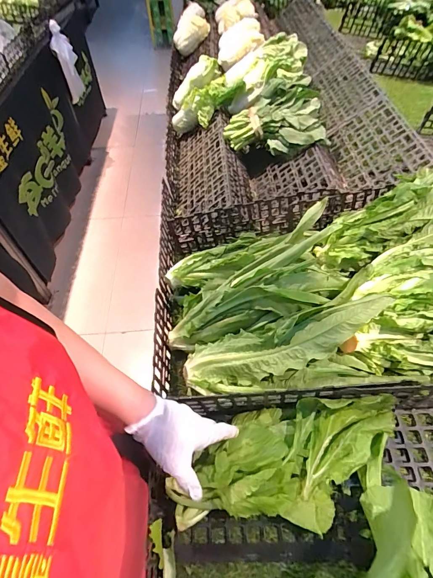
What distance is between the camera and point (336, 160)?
0.858m

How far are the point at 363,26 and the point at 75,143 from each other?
1.533 meters

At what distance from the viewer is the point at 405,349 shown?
505 mm

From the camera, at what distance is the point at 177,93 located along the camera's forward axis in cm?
107.6

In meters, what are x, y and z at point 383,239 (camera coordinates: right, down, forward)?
(0.310, -0.093, 0.605)

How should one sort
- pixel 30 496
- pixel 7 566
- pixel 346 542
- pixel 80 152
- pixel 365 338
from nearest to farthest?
1. pixel 7 566
2. pixel 30 496
3. pixel 346 542
4. pixel 365 338
5. pixel 80 152

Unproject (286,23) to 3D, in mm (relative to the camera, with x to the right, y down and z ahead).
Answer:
(281, -1063, 1303)

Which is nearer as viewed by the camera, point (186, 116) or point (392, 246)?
point (392, 246)

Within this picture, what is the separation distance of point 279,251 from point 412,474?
15.85 inches

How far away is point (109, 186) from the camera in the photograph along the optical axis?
2133mm

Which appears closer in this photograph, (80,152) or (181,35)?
(181,35)

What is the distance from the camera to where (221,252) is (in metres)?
0.674

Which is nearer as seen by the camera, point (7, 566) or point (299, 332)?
point (7, 566)

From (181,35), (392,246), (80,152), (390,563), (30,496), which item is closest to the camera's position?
(30,496)

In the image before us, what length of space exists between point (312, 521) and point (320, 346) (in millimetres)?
233

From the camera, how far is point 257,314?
0.594m

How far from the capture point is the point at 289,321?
0.536 metres

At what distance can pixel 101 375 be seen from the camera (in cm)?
37.7

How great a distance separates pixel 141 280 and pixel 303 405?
5.431 ft

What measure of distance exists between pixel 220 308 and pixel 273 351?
0.415ft

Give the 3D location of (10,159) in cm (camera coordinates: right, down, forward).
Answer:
(-80.9, -51.0, 127.8)

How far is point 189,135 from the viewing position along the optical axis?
3.338 feet

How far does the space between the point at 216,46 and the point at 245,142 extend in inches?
29.34
